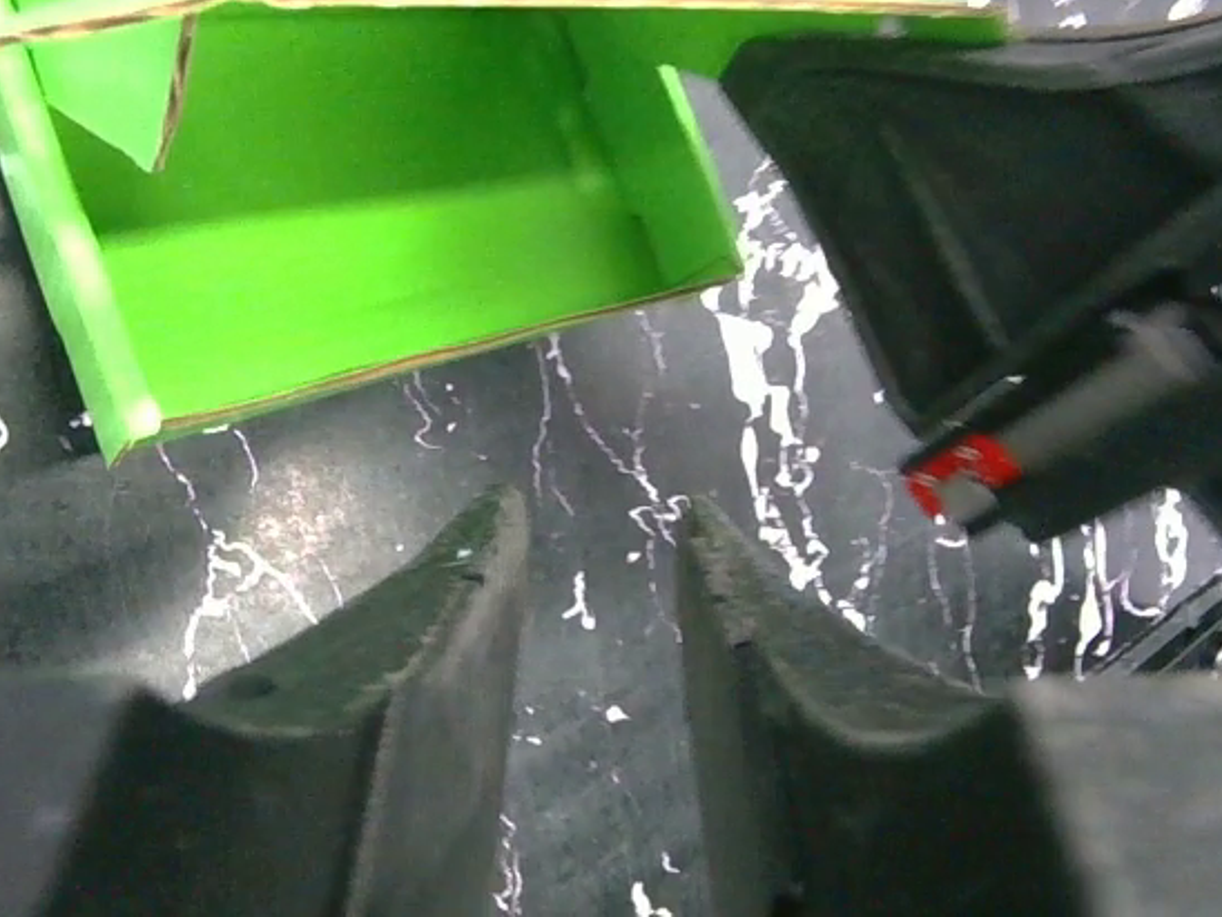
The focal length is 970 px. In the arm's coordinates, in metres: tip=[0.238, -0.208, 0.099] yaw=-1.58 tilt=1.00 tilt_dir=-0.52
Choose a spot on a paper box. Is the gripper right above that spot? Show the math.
Paper box: at (355, 168)
Where the gripper would land: (377, 453)
Offset right in the image ≈ -0.010 m
Offset up in the image ≈ 0.060 m
Image right, in the arm's axes = (cos(yaw), sin(yaw)) = (cos(-1.58), sin(-1.58)) = (-0.009, -1.000)
Image up, in the arm's axes = (-sin(yaw), cos(yaw)) = (1.000, -0.009)
Move = offset right · image right + offset up · image up = -0.010 · (-0.009, -1.000) + 0.060 · (1.000, -0.009) = (0.060, 0.009) m
Target = tip + move = (0.238, -0.208) + (0.060, 0.009) = (0.298, -0.199) m
Length of the move = √(0.060² + 0.009²) = 0.061 m
Lined up (within 0.02 m)? 0.061 ≥ 0.02, so no
